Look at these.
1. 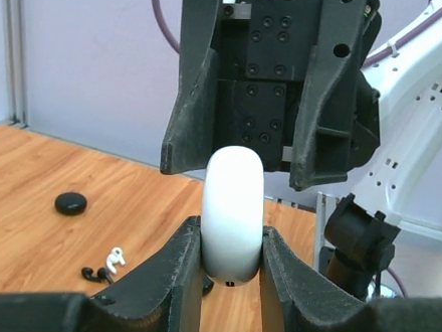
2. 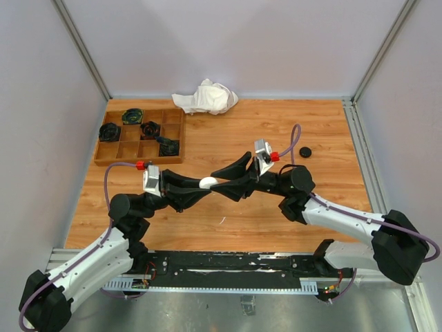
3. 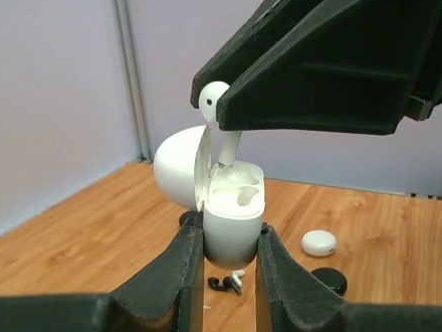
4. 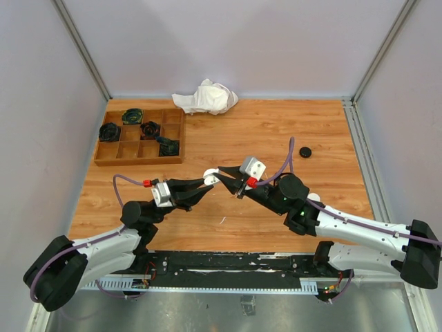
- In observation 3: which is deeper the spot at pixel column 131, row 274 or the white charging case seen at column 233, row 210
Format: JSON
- {"answer": "spot at pixel column 131, row 274"}
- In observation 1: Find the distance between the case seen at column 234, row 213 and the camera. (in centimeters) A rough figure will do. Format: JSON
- {"answer_cm": 12}
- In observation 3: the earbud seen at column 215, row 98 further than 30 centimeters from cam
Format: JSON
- {"answer": false}
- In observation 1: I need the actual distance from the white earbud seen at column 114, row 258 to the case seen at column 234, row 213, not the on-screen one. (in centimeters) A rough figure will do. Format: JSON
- {"answer_cm": 47}
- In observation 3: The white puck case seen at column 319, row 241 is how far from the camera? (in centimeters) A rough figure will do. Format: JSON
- {"answer_cm": 55}
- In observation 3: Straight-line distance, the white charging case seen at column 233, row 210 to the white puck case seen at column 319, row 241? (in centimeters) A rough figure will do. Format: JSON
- {"answer_cm": 45}
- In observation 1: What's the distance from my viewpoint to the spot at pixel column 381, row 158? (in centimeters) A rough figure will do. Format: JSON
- {"answer_cm": 49}
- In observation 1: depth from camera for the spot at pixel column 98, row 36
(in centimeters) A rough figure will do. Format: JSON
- {"answer_cm": 85}
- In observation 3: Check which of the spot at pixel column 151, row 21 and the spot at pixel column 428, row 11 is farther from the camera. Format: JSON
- {"answer": "spot at pixel column 151, row 21"}
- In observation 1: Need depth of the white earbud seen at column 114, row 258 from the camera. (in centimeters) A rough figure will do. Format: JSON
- {"answer_cm": 54}
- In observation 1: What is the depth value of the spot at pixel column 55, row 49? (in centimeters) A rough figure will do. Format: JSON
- {"answer_cm": 88}
